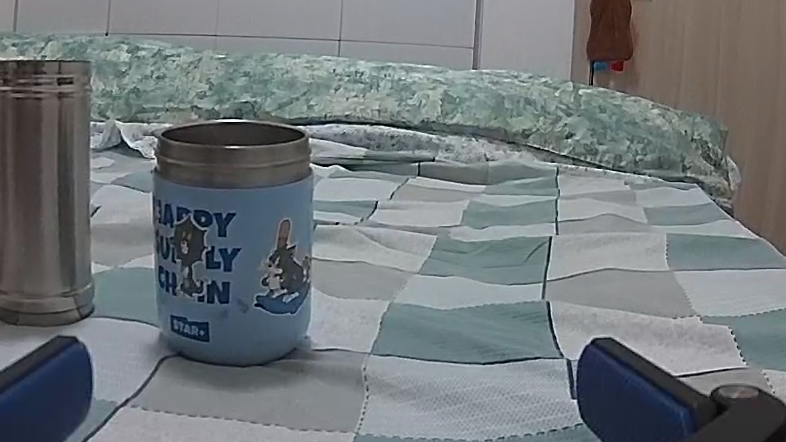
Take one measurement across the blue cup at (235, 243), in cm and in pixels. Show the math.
Physical size ≈ 7.6 cm
Edge pixels: (154, 243), (312, 243)
Size in pixels = 312 - 154 = 158 px
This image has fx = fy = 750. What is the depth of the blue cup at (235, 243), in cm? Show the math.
Distance = focal length * physical size / size in pixels = 750 * 7.6 / 158 = 36.1 cm
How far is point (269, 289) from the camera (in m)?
0.346
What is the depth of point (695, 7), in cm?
207.5
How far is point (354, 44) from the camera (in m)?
2.326
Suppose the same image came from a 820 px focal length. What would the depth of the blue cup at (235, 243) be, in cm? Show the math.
Distance = focal length * physical size / size in pixels = 820 * 7.6 / 158 = 39.4 cm
